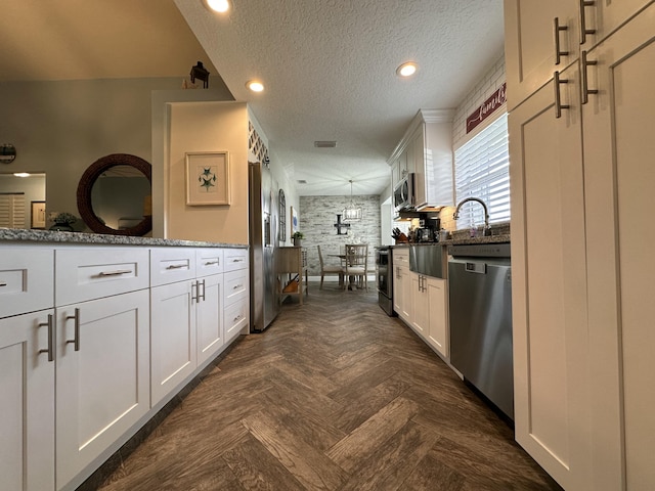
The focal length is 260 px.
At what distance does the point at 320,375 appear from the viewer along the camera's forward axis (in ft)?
5.58

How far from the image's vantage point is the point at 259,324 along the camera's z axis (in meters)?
2.66

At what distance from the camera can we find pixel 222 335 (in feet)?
6.42

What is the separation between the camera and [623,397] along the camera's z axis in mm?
592

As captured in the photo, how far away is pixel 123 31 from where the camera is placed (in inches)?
108

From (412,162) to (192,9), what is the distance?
2622 millimetres

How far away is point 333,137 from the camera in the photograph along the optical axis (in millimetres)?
3678

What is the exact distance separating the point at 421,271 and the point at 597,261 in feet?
5.01

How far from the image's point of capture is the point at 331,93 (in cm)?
260

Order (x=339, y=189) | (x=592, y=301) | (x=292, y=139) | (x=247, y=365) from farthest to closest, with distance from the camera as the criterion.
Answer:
(x=339, y=189), (x=292, y=139), (x=247, y=365), (x=592, y=301)

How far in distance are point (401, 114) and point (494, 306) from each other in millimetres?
2561

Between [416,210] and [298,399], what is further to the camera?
[416,210]

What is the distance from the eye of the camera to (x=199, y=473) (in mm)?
956

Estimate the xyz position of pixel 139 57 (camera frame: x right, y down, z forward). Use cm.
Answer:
(-221, -221, 300)

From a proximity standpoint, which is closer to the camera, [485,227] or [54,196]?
[485,227]

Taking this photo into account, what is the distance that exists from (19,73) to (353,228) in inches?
254

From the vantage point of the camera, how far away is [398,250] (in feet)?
9.56

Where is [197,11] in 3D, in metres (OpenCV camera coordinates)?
(-0.85, -1.53, 1.67)

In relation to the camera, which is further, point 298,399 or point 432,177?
point 432,177

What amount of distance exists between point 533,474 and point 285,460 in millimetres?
933

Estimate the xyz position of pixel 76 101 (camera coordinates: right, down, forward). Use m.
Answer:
(-3.18, -1.82, 3.23)

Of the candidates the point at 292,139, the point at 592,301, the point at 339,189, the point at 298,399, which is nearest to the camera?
the point at 592,301

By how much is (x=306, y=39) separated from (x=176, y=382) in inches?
94.9
